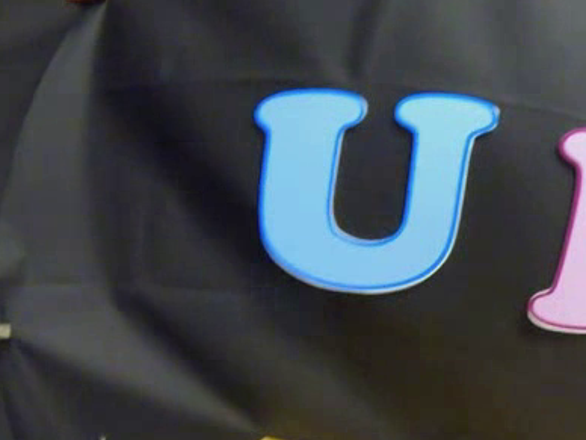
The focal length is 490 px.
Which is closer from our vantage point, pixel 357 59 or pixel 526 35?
pixel 526 35

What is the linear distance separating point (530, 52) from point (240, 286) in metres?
0.558

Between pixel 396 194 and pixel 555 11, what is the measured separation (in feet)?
1.239

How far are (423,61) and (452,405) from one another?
1.908ft

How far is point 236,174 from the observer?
0.727 metres

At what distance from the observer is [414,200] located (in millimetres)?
631

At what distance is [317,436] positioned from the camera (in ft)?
2.503

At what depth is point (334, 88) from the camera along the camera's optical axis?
677 millimetres

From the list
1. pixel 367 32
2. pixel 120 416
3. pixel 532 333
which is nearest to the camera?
pixel 532 333

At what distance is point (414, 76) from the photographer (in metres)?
0.637

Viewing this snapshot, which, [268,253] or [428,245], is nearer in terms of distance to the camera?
[428,245]

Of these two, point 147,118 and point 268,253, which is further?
point 147,118

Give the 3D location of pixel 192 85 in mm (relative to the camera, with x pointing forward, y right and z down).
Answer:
(763, -184, -252)

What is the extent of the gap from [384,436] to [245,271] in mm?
381

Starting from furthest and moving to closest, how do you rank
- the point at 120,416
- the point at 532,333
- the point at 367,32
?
the point at 120,416 → the point at 367,32 → the point at 532,333

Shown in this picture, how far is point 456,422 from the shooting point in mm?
658

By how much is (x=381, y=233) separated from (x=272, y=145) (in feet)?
0.719

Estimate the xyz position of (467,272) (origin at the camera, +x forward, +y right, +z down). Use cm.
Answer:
(60.8, 23.1, 7.8)

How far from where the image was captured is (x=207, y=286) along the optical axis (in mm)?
758

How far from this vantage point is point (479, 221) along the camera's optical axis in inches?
23.61

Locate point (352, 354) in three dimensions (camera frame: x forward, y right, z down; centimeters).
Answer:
(70.5, 8.7, 22.9)

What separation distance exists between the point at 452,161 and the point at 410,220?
0.343 feet

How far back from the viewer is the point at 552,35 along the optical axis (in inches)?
22.56
